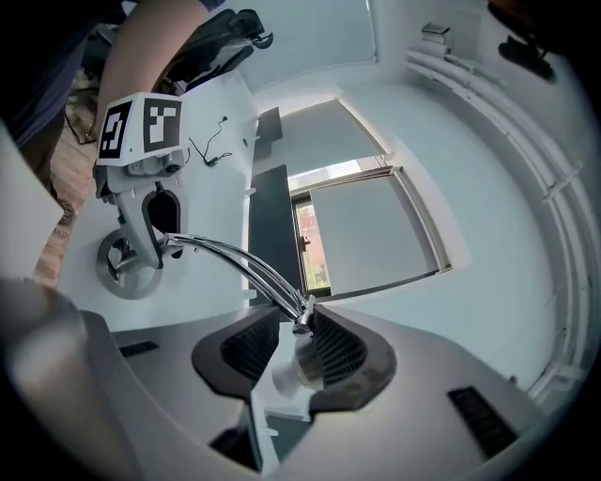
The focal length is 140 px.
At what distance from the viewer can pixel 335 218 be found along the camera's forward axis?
856 millimetres

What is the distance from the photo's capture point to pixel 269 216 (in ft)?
2.203

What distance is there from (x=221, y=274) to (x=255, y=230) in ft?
0.875

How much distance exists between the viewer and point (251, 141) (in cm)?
97.0

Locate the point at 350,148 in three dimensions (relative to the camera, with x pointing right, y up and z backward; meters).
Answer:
(0.388, 0.679, -0.950)

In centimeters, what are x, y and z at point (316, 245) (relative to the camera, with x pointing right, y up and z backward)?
(11.7, -5.4, -96.8)

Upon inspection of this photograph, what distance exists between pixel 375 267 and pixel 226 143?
3.493 feet

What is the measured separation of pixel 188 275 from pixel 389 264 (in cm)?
88.3

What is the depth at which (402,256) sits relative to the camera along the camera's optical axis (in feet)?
2.229

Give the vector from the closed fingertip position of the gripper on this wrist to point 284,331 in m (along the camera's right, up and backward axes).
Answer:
(-0.059, -0.338, -0.425)

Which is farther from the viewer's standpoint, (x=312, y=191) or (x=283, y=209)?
(x=312, y=191)

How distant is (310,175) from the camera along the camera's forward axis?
39.70 inches

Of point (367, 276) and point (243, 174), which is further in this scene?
point (243, 174)

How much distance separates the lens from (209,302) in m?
0.395

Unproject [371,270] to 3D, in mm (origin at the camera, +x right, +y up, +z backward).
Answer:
(387, -175, -712)

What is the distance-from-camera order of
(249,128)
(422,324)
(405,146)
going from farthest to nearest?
(249,128)
(405,146)
(422,324)

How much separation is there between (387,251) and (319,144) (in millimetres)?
969

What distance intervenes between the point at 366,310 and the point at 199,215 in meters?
0.707

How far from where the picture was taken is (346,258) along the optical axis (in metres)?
0.768

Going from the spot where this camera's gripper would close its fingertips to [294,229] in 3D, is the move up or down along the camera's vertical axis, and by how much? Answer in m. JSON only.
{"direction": "up", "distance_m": 0.088}

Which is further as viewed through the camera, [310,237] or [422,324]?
[310,237]

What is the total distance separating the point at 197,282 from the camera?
377mm

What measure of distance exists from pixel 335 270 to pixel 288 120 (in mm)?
1653

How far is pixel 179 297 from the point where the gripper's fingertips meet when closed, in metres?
0.397

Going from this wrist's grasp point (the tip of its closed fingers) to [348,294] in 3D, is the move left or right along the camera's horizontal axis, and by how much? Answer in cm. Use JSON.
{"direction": "right", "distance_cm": 27.1}

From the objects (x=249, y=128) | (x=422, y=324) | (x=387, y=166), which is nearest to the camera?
(x=422, y=324)

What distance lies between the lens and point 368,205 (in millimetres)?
823
